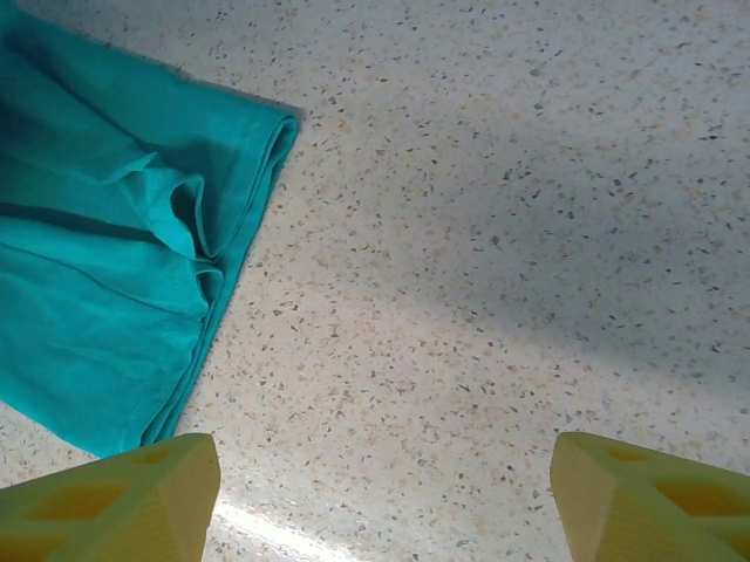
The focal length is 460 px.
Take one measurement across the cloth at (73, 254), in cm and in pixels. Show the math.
True size ≈ 20.3 cm
Opposite edges: (12, 407), (150, 63)
Apparent size = sqrt((150 - 12)^2 + (407 - 63)^2) = 371 px
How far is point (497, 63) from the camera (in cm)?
22.1
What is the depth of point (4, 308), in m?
0.25
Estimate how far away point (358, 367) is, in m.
0.21
